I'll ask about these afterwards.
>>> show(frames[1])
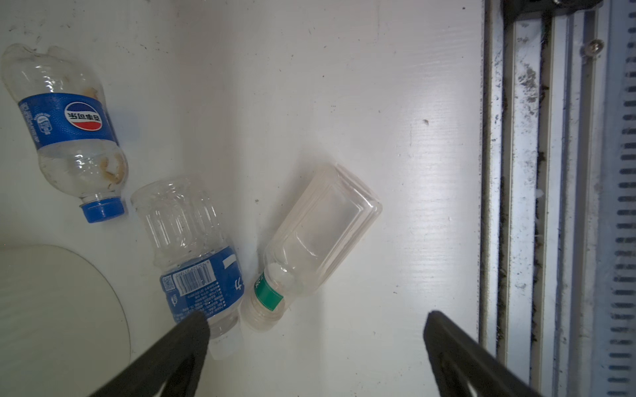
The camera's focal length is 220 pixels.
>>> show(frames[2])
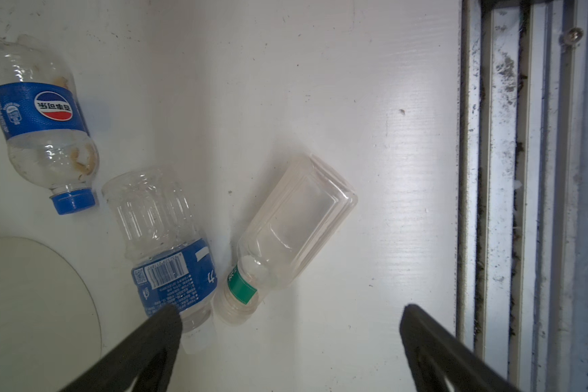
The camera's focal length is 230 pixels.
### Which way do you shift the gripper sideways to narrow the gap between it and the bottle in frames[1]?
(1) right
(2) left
2

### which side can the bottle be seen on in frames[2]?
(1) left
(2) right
1

